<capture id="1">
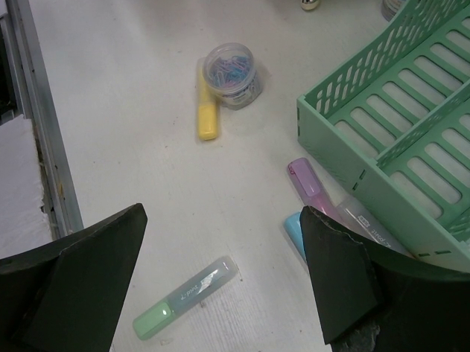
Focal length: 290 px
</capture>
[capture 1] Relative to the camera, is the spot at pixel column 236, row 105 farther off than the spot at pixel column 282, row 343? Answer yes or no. yes
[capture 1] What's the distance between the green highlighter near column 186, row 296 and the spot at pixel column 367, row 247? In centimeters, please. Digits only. 24.0
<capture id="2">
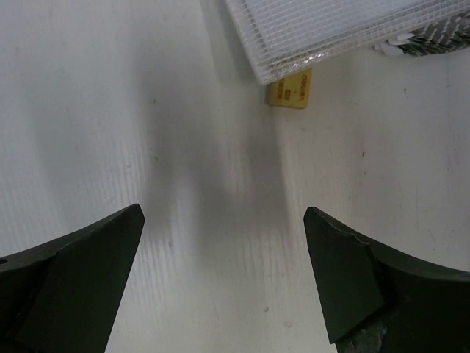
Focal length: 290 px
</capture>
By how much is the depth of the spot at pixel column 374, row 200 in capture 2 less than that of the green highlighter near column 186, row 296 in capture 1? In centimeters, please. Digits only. 10.2
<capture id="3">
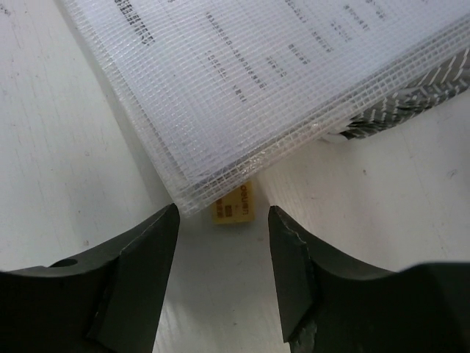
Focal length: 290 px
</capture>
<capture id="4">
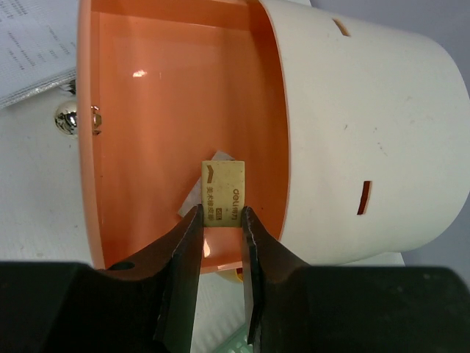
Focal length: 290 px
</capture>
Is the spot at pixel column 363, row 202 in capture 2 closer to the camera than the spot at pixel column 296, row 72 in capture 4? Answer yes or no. no
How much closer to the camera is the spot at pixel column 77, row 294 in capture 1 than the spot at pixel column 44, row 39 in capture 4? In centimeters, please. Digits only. 24.3
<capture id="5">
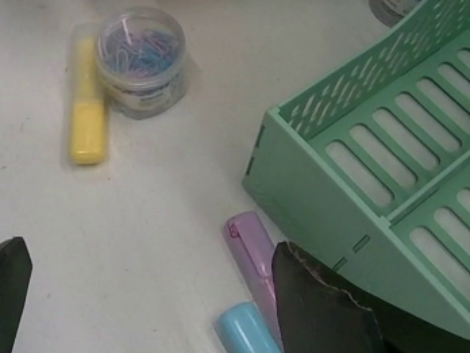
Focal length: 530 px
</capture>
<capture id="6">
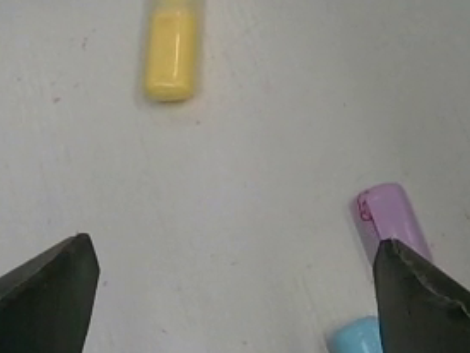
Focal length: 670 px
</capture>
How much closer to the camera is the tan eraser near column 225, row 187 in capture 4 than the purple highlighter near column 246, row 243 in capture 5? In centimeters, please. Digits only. 18.2
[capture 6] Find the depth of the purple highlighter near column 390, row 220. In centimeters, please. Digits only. 28.5
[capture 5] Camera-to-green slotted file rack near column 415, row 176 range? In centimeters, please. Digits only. 37.8
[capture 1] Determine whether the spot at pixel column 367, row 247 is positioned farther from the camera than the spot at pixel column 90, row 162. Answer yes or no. no
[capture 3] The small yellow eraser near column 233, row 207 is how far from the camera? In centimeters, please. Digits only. 14.3
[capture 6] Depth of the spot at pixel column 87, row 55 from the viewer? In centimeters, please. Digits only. 34.1
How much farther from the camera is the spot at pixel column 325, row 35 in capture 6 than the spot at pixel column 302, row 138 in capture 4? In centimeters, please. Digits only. 18.0
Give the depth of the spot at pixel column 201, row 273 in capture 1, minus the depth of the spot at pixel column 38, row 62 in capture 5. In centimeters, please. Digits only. -8.1
